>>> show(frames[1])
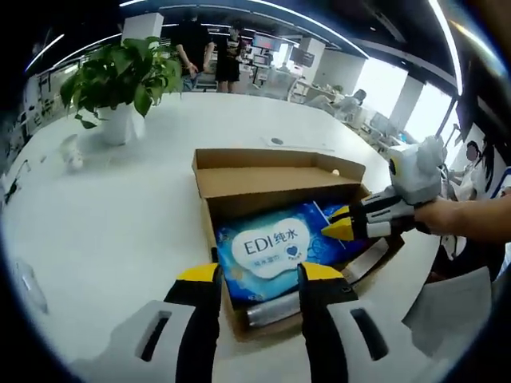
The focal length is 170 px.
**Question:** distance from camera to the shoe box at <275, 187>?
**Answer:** 0.23 m, roughly.

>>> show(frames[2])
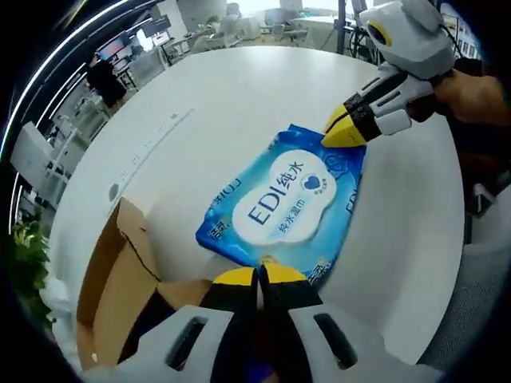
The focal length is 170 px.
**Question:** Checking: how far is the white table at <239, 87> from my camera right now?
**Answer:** I'd say 0.32 m.

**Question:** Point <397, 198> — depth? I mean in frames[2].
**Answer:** Depth: 0.16 m.

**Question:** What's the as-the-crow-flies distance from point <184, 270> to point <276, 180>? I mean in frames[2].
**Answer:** Around 0.15 m, point to point.

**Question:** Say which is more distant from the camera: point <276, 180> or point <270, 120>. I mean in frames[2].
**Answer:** My answer is point <270, 120>.

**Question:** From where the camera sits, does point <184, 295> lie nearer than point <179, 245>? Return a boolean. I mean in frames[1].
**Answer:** true

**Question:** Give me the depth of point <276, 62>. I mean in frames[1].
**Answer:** I'd say 2.69 m.

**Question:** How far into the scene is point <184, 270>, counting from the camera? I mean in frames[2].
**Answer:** Roughly 0.16 m.

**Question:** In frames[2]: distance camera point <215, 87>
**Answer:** 0.34 m, roughly.

